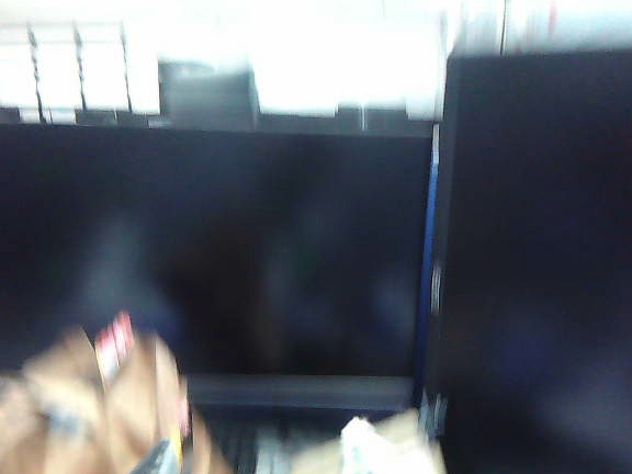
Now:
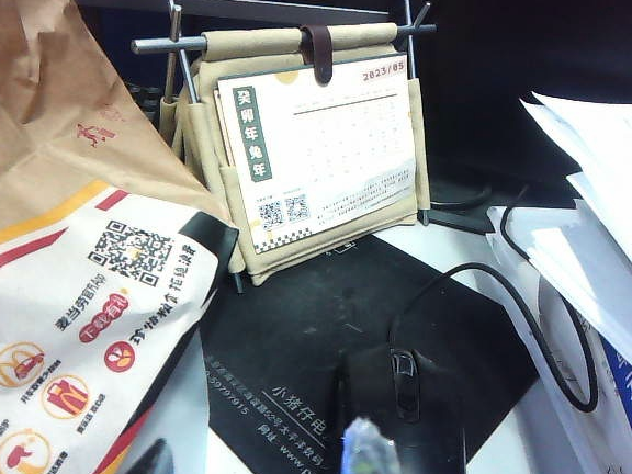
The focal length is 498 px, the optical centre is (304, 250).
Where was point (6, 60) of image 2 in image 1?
out of view
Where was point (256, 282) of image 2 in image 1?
out of view
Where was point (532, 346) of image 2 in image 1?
out of view
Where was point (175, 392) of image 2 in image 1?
out of view
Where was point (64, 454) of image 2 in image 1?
out of view
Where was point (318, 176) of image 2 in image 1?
out of view
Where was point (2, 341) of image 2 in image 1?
out of view
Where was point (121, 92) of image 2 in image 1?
out of view
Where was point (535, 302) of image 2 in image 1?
out of view
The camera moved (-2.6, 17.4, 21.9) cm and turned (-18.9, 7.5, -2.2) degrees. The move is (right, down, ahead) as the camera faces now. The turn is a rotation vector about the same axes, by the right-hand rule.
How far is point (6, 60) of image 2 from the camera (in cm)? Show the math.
In image 1: out of view, so can't triangulate
Estimated depth ≈ 23.7 cm
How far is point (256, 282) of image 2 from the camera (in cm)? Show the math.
In image 1: out of view, so can't triangulate
Estimated depth ≈ 33.9 cm
